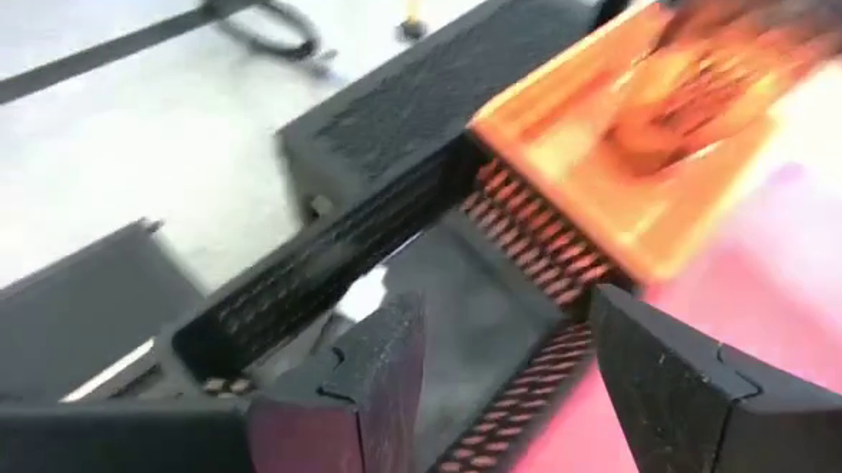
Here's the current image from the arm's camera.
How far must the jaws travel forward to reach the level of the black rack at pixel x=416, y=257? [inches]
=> Moving straight along its axis, the tool tip reaches the level of the black rack at pixel x=416, y=257 after 4.6 in.
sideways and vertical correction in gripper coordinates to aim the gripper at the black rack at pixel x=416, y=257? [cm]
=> The alignment correction needed for the black rack at pixel x=416, y=257 in the end effector's frame is 3.4 cm left and 4.2 cm down.
